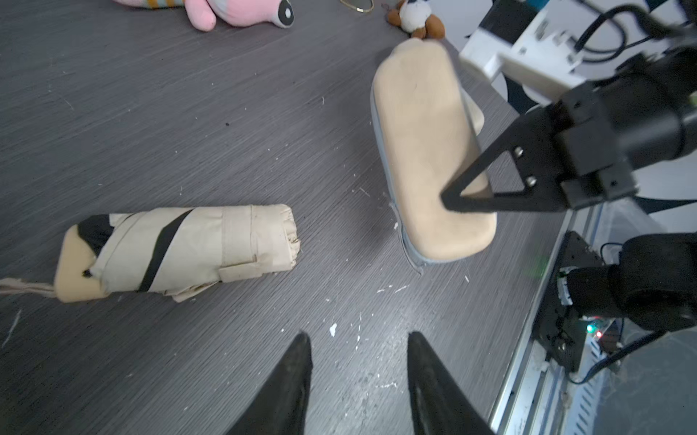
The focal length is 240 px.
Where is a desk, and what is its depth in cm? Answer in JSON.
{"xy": [188, 113], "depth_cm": 27.4}
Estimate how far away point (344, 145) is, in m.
0.328
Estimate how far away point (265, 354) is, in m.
0.223
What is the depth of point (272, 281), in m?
0.245
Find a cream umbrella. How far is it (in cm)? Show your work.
Location: (181, 252)
Edges: (148, 211), (150, 292)
Span in pixels = sqrt((150 - 148)**2 + (292 - 211)**2) = 81 px
Physical span ~ 5.9 cm
Distance = focal length * physical span / span in pixels = 240 * 5.9 / 81 = 17.5 cm
